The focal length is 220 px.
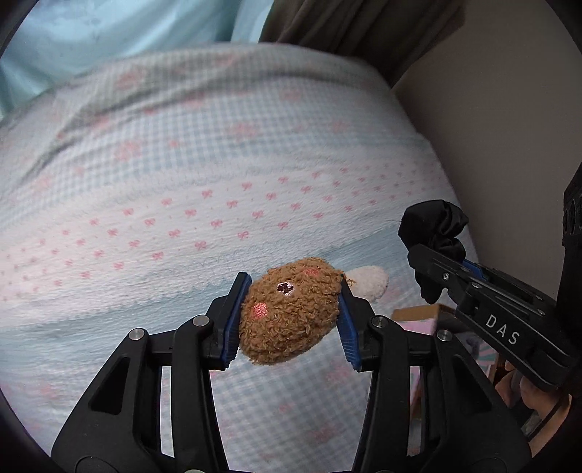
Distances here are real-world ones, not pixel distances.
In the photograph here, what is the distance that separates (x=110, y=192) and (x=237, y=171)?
209 mm

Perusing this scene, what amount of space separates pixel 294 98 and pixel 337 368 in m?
0.516

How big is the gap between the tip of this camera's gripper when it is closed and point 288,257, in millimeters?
191

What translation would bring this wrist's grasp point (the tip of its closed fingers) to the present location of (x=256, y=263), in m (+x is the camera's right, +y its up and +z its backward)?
(-0.047, -0.020, -0.172)

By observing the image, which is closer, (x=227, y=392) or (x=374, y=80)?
(x=227, y=392)

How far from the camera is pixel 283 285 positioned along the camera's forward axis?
97 mm

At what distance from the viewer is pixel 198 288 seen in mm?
265

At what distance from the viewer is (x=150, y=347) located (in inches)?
2.48

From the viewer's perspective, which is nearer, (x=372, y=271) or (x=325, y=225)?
(x=372, y=271)

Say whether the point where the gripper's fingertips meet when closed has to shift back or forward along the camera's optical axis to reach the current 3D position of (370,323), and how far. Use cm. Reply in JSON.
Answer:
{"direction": "back", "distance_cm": 5.5}

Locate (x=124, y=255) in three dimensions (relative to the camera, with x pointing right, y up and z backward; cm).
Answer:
(-22.4, -4.4, -24.0)

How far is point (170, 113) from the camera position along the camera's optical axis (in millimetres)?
330

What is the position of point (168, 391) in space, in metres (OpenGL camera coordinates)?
(-0.161, -0.219, -0.198)

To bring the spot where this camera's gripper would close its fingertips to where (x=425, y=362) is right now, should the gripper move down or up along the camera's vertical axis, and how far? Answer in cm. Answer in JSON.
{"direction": "down", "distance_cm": 1.8}

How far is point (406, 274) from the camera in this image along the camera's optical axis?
37.8 cm

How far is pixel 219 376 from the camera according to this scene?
22.9 centimetres

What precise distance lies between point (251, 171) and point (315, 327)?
0.296m

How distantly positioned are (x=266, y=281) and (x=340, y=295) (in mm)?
35

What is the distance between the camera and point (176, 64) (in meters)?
0.320

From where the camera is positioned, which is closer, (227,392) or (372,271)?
(372,271)

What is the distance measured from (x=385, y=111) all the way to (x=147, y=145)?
0.595 meters

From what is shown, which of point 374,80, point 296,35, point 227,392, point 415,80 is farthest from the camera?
point 415,80

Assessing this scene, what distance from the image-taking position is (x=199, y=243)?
0.284 m

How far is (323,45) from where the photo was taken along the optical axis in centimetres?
55.5

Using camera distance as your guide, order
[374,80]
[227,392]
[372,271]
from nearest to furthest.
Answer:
[372,271], [227,392], [374,80]

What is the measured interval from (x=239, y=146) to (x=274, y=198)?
0.359 feet

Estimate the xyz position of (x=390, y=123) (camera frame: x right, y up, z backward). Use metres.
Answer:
(0.271, 0.276, -0.532)
